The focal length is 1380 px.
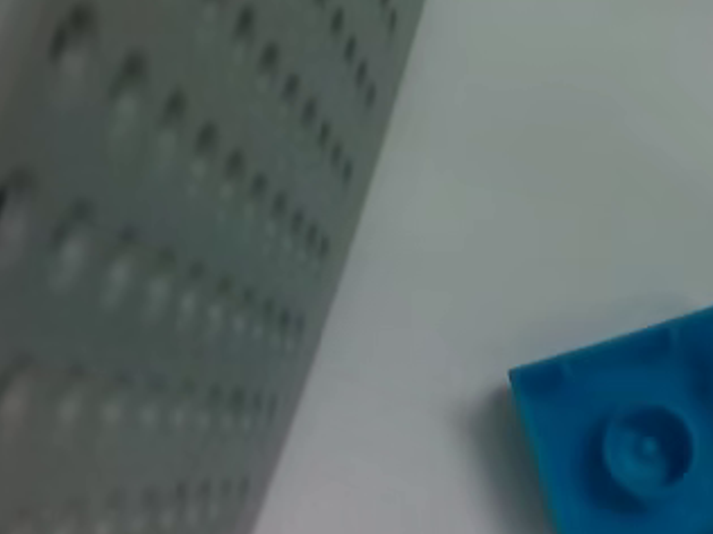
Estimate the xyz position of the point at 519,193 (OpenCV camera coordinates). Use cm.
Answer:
(2.5, -1.1, 20.8)

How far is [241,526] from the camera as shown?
18.1cm

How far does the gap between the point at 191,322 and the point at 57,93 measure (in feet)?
0.152

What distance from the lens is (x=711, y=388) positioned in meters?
0.190

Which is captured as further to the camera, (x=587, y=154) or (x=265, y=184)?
(x=587, y=154)

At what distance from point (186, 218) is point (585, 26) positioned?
114 millimetres

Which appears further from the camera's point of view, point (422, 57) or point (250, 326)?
point (422, 57)

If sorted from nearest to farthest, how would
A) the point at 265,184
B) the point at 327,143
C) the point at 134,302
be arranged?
the point at 134,302, the point at 265,184, the point at 327,143

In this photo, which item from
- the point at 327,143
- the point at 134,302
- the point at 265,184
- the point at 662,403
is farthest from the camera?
the point at 662,403

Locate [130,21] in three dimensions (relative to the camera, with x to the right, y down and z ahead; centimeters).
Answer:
(-1.4, -1.5, 8.6)

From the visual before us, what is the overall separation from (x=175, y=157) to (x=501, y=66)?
0.115 m

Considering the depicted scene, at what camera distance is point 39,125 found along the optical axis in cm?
7.8

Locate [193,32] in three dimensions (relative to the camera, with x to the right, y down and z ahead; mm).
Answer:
(-12, -17, 98)

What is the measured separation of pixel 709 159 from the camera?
0.205 metres

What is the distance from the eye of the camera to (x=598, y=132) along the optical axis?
0.680 feet

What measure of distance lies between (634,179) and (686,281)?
0.056 feet

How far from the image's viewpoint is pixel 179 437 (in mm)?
134

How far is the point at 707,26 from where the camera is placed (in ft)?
0.680

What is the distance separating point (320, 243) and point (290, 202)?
24mm

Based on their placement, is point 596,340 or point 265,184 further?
point 596,340

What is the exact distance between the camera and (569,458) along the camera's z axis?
0.632ft

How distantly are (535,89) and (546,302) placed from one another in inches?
1.29

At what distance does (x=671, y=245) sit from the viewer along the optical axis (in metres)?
0.204
